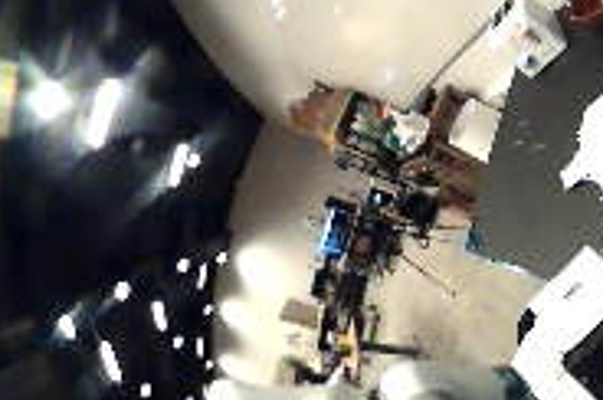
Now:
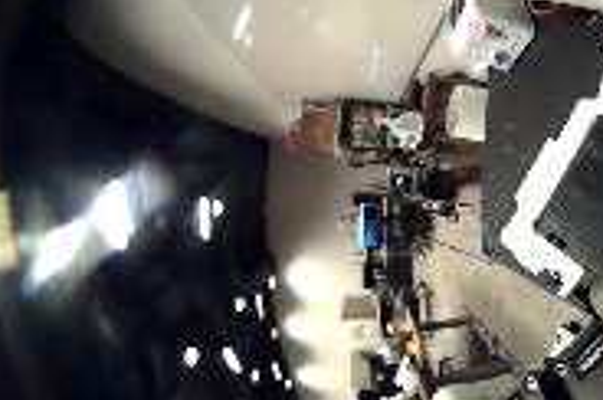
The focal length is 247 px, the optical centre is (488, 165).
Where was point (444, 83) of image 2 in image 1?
[457, 98]
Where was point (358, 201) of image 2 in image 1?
[330, 205]
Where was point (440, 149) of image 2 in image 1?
[437, 159]
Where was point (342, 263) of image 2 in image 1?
[296, 262]
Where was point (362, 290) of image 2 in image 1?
[308, 296]
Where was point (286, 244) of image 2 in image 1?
[247, 226]
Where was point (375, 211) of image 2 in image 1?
[345, 219]
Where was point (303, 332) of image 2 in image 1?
[236, 320]
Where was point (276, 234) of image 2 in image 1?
[240, 213]
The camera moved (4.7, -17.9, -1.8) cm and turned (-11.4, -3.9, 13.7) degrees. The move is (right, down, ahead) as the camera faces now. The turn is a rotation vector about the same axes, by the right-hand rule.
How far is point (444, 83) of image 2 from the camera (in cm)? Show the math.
Same point in image 1: (457, 98)
Lens distortion: small
Without the rotation = (457, 98) rotated by (11.4, 3.9, -13.7) degrees = (450, 51)
Disparity in y = 51 - 83 = -32 px
Pixels from centre = 51 - 165 = -114 px
Depth = (focal length × move down - pixels from centre × move ahead) / disparity = (247 × (-17.9) - (-114) × (-1.8)) / (-32) = (-4421.3 - 205.2) / (-32) = -4626.5 / (-32) = 144.6 cm
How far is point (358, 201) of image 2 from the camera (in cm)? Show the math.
Same point in image 1: (330, 205)
Lens distortion: too large to triangulate
Estimated depth ≈ 494.0 cm
